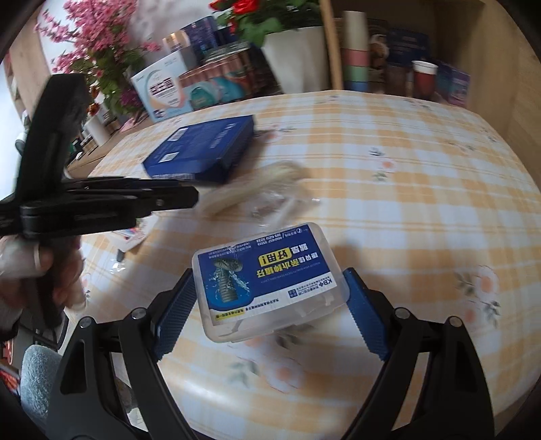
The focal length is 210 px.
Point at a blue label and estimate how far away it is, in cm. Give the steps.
Pixel: (282, 268)
Edge pixels: (204, 290), (323, 257)
Span in the image = √((323 - 204)² + (290 - 257)²) = 123 px
Real span ≈ 6.4 cm
Distance from the camera = focal length × real span / span in the image = 210 × 6.4 / 123 = 10.9 cm
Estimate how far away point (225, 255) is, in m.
0.11
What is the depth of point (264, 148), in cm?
29.1
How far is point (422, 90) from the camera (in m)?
0.35
